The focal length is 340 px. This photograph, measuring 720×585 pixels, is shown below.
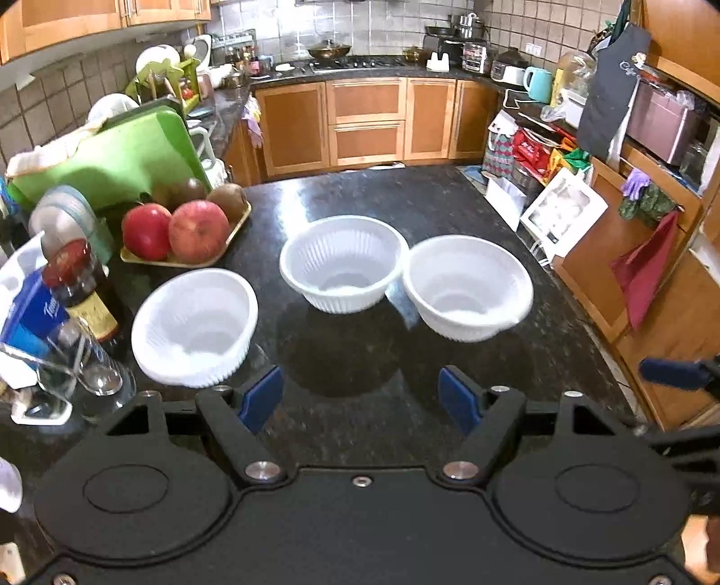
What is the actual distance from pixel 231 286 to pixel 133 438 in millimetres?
263

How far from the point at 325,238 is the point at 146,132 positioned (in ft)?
1.121

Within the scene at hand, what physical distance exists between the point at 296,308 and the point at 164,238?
0.669 ft

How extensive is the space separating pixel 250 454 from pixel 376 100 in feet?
8.382

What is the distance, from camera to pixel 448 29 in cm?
209.8

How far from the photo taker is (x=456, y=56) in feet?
6.926

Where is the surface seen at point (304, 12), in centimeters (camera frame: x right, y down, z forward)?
(-47.0, -224.6, 195.1)

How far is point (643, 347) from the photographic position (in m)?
1.125

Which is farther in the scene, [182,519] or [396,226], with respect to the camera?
[396,226]

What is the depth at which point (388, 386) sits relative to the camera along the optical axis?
0.296 meters

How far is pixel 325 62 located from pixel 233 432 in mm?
2693

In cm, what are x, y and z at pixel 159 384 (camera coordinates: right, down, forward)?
(-20.9, 9.3, 28.9)

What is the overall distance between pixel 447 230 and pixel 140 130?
0.486 metres

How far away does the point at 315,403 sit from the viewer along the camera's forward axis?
0.284m

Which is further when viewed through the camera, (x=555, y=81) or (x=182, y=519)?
(x=555, y=81)

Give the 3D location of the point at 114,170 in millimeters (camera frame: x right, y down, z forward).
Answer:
(-423, -209, 426)

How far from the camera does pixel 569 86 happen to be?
1.298 metres

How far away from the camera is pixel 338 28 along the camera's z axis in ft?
6.946

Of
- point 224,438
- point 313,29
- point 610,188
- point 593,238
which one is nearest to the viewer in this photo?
point 224,438

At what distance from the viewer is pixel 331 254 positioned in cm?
38.1

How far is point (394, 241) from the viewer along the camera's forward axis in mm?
349

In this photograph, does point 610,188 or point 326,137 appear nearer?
point 610,188

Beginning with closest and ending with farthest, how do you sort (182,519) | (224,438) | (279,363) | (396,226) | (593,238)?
(182,519) → (224,438) → (279,363) → (396,226) → (593,238)
